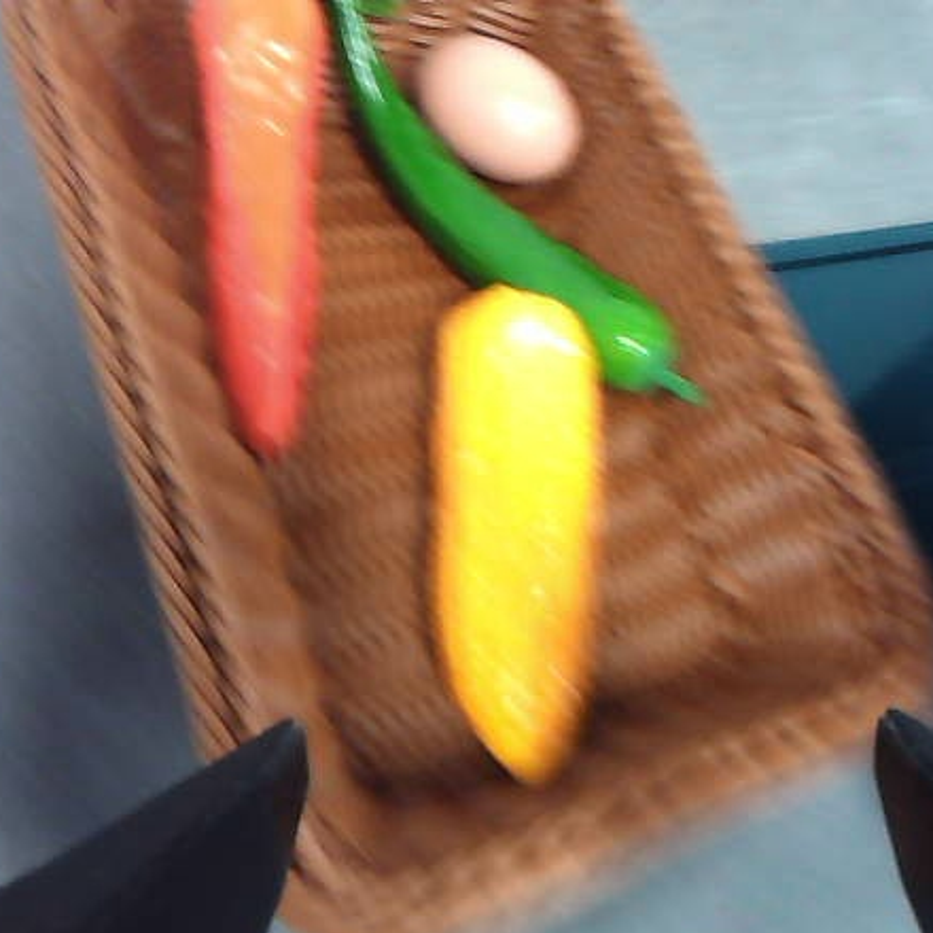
- Which side of the carrot, left or right, should a spoon go if it must sit between the carrot and the green pepper located at column 505, row 236 in the picture?
A) left
B) right
- B)
- Suppose the carrot stays put and the gripper edges right from the camera's view. Does the gap between them shrink?
A) yes
B) no
- B)
